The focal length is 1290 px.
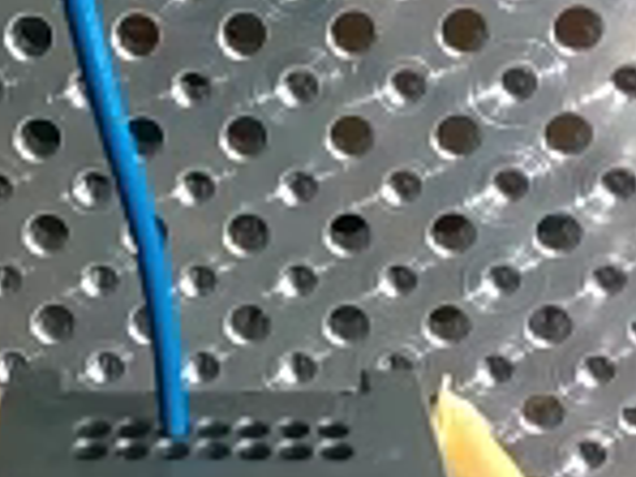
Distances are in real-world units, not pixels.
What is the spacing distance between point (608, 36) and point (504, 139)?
0.03 m

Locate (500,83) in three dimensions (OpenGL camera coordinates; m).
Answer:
(0.034, 0.029, -0.244)

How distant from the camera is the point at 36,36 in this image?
0.24 metres

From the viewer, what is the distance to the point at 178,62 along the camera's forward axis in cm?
24.1

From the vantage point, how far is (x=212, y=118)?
0.805ft

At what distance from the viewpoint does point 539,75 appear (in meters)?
0.24

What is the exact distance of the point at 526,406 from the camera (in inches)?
10.86

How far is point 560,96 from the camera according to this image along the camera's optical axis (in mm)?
245

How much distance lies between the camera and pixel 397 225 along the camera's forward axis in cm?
25.5

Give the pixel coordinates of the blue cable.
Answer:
(109, 70)

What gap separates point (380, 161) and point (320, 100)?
0.055 feet

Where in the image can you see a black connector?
[212,457]

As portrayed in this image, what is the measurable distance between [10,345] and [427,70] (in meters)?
0.10

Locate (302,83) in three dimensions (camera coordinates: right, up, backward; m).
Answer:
(-0.003, 0.029, -0.247)

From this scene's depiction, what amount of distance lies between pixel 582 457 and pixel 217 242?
0.09m

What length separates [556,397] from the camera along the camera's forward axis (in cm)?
27.1
